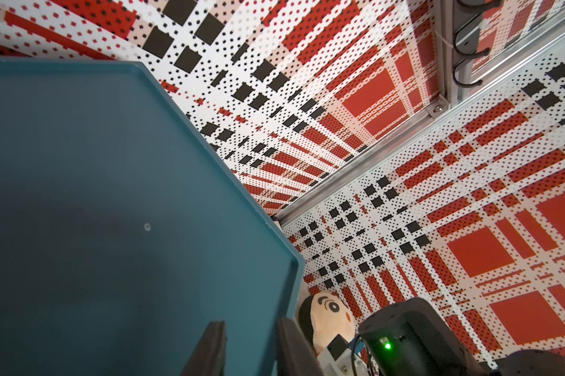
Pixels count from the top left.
The plush doll at (x=326, y=318) lies ahead of the gripper tips, along the gripper axis, by 10 in.
With respect to the fingers, the plush doll at (x=326, y=318) is located on the right.
